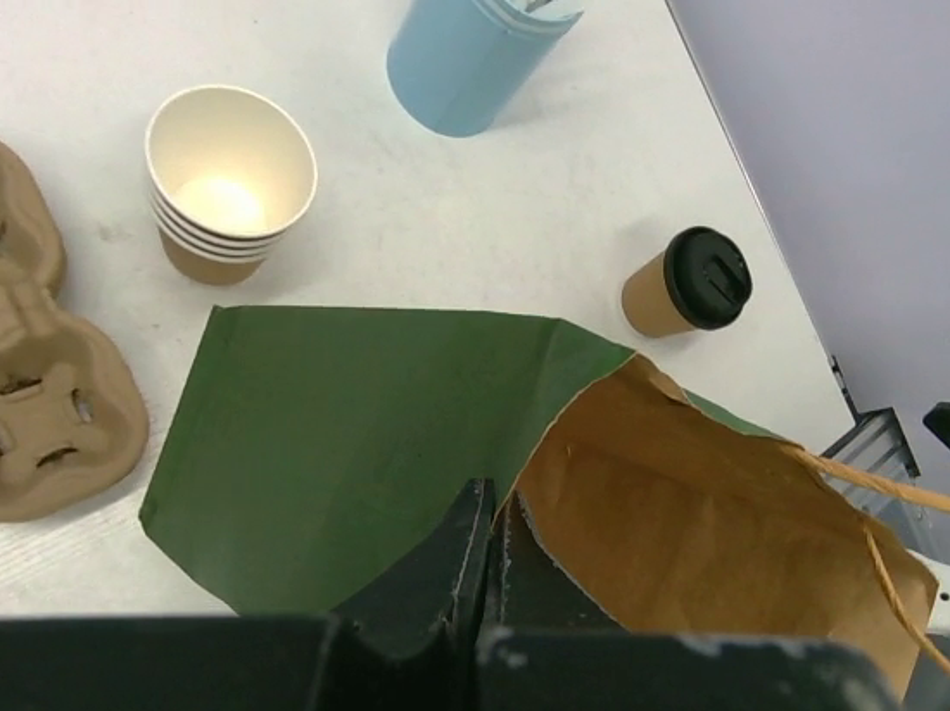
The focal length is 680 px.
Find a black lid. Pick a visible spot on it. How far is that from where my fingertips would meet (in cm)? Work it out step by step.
Where the fingertips would meet: at (495, 500), depth ≈ 14.9 cm
Black lid: at (707, 276), depth ≈ 56.1 cm
Ahead = object depth − fingertip depth = 56.1 − 14.9 = 41.2 cm
Right of the fingertips ≈ 16.2 cm
Down from the fingertips ≈ -13.7 cm
Total distance = √(ahead² + right² + down²) = √(41.2² + 16.2² + (-13.7)²) = 46.3 cm
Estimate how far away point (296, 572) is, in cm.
19.6
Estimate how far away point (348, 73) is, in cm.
55.0
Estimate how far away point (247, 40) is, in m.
0.514
